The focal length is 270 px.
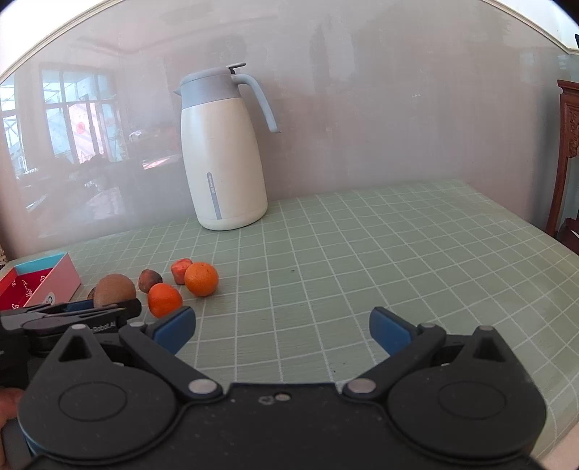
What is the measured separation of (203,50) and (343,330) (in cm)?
52.9

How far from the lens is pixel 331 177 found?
0.546 meters

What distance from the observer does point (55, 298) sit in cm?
27.3

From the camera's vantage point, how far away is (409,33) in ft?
1.323

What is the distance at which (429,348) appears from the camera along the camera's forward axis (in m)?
0.070

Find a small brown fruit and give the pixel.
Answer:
[150, 280]

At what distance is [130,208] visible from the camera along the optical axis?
53.3cm

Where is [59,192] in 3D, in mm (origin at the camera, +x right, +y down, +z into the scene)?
(-560, -133, 488)

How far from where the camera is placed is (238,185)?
0.411 meters

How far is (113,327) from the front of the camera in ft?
0.534

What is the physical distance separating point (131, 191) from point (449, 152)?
2.443 feet

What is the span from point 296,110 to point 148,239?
37.5 centimetres

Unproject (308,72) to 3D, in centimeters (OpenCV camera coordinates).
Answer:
(4.7, -33.7, 44.4)

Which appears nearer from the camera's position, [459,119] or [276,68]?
[276,68]

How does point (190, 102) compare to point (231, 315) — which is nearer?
point (231, 315)

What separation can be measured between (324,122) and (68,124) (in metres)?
0.581

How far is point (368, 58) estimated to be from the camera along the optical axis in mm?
434

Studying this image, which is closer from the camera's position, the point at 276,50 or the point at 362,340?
the point at 362,340
